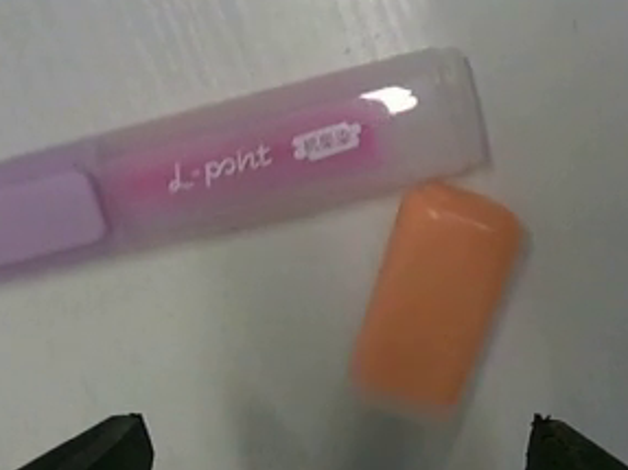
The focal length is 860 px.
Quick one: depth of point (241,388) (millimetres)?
Somewhere near 189 millimetres.
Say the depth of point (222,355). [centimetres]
Maybe 18.8 centimetres.
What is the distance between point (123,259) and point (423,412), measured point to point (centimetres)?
~7.2 centimetres
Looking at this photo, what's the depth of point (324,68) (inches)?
The depth is 6.7 inches.
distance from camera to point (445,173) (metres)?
The camera is 0.164 metres from point (445,173).
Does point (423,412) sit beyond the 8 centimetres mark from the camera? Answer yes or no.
Yes.
